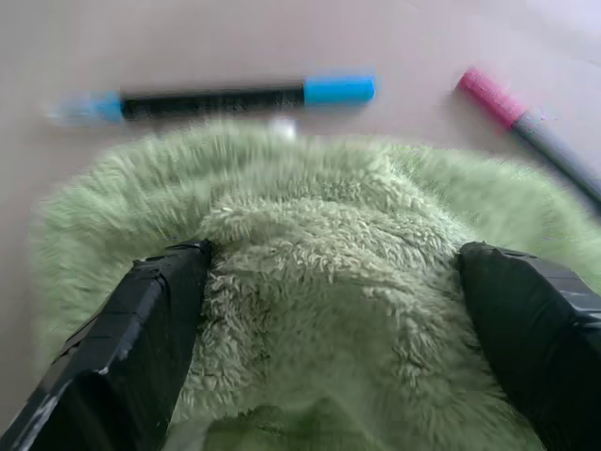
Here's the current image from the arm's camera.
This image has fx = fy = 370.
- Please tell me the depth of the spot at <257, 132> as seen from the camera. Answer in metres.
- 0.112 m
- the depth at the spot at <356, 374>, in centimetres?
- 8.1 cm
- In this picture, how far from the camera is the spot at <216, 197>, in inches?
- 4.1 in
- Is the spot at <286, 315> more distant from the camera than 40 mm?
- Yes
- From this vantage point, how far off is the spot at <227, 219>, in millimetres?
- 97 mm
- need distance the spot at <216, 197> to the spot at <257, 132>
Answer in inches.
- 1.0 in
